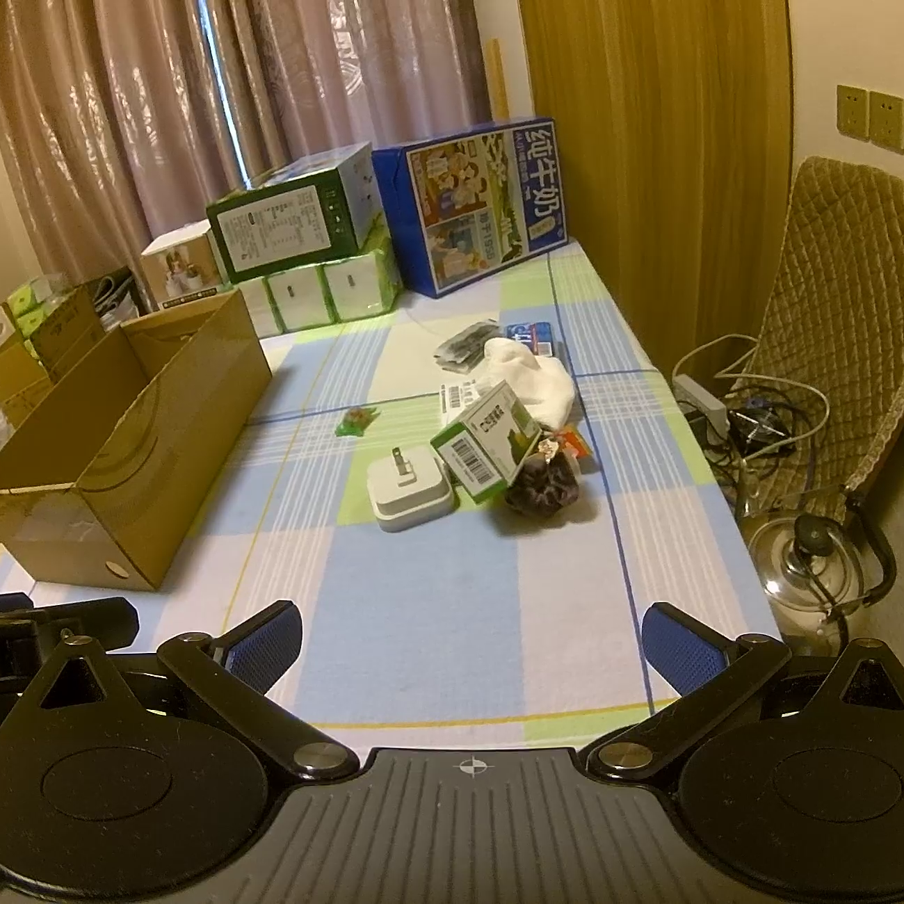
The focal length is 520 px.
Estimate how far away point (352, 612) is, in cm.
35.7
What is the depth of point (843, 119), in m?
0.53
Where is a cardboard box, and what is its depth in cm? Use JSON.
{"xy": [97, 491], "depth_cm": 32.4}
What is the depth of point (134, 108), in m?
1.13
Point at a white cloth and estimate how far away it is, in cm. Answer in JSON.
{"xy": [541, 381], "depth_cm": 47.3}
